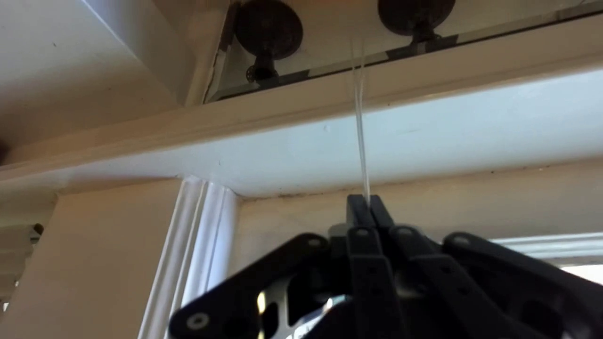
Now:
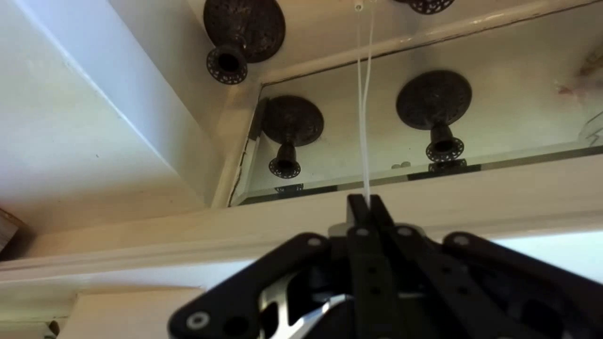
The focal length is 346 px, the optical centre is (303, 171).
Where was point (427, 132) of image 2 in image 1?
[410, 37]
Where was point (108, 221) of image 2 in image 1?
[81, 126]
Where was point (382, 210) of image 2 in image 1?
on the gripper
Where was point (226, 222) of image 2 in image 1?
[201, 116]
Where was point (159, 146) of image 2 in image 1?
[121, 30]
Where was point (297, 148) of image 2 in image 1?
[275, 59]
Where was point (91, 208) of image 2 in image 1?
[61, 111]
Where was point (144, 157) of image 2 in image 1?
[106, 44]
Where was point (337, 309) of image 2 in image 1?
on the gripper
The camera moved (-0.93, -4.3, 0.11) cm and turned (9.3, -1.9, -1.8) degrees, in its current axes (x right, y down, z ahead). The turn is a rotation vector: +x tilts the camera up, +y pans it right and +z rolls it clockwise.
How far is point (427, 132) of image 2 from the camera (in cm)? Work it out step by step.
Same point in image 1: (410, 37)
Lens distortion: small
Corrected for the turn = (410, 37) rotated by (-9.3, 1.9, 1.8) degrees = (421, 101)
Parallax in y = 101 - 132 = -31 px
Pixels from centre = 101 - 171 = -70 px
Depth = (focal length * move down - pixels from centre * move ahead) / parallax = (346 * (-4.3) - (-70) * 0.11) / (-31) = (-1487.8 - (-7.7)) / (-31) = -1480.1 / (-31) = 47.7 cm
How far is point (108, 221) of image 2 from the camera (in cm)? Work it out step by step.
Same point in image 1: (81, 126)
Lens distortion: small
Corrected for the turn = (81, 126) rotated by (-9.3, 1.9, 1.8) degrees = (99, 176)
Parallax in y = 176 - 221 = -45 px
Pixels from centre = 176 - 171 = 5 px
Depth = (focal length * move down - pixels from centre * move ahead) / parallax = (346 * (-4.3) - 5 * 0.11) / (-45) = (-1487.8 - 0.55) / (-45) = -1488.35 / (-45) = 33.1 cm
